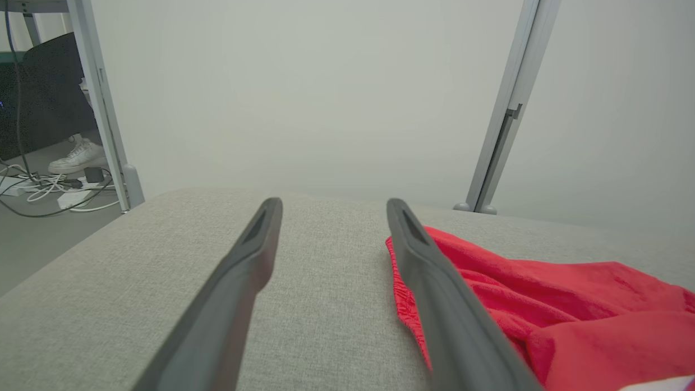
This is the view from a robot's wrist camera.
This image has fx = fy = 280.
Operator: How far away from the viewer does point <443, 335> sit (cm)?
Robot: 6.2 centimeters
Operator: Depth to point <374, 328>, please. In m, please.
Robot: 0.235 meters
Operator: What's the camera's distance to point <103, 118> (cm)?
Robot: 78.1 centimeters
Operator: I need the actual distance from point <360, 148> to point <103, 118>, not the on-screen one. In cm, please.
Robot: 77.4 centimeters
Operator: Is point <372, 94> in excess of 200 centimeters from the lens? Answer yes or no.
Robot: no
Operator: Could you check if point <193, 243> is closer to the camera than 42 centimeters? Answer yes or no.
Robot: yes
